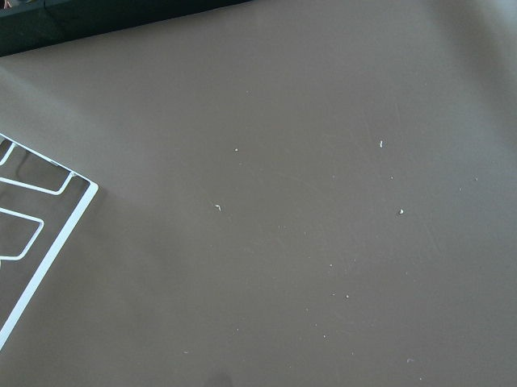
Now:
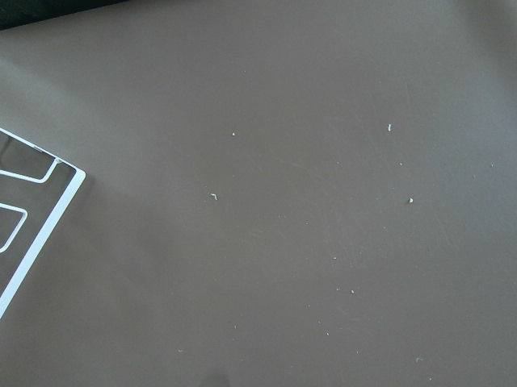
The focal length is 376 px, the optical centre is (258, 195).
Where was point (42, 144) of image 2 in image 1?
[57, 158]
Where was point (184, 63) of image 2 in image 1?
[191, 83]
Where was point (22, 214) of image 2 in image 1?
[39, 224]
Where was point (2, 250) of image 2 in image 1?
[20, 257]
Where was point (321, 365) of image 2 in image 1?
[318, 366]
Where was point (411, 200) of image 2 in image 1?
[402, 211]
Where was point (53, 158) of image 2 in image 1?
[68, 172]
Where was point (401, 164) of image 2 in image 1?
[392, 177]
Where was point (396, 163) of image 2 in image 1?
[387, 177]
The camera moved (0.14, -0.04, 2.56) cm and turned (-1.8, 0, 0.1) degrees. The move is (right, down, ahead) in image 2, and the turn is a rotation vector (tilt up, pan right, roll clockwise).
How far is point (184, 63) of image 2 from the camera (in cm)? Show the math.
Match in image 1: (191, 83)
Lens distortion: small
Corrected for the turn = (191, 83) rotated by (1.8, 0, -0.1) degrees = (190, 70)
Shift in y = 70 − 63 = 7 px, too small to triangulate
Estimated depth ≈ 38.0 cm
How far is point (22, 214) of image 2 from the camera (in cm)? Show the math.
Match in image 1: (39, 224)
Lens distortion: small
Corrected for the turn = (39, 224) rotated by (1.8, 0, -0.1) degrees = (39, 213)
Shift in x = 39 − 22 = 17 px
Pixels from centre = 39 − 258 = -219 px
Depth = (focal length × move right − pixels from centre × move ahead) / shift = (376 × 0.14 − (-219) × 2.56) / 17 = (52.64 − (-560.64)) / 17 = 613.28 / 17 = 36.1 cm
